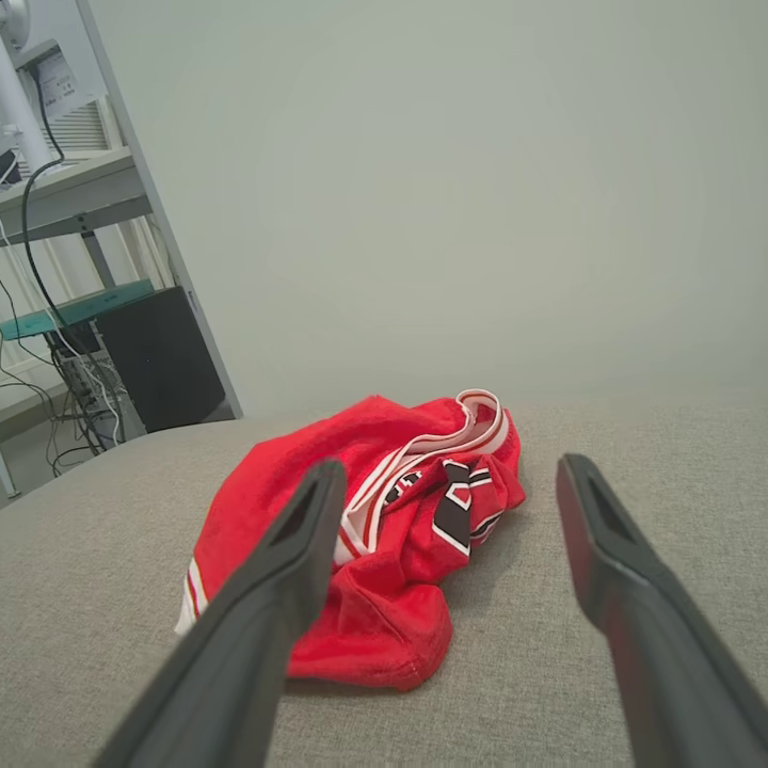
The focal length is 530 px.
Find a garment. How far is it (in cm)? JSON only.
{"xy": [428, 457], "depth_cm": 31.2}
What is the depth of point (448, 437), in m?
0.34
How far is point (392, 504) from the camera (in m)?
0.29
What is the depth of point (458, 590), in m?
0.29
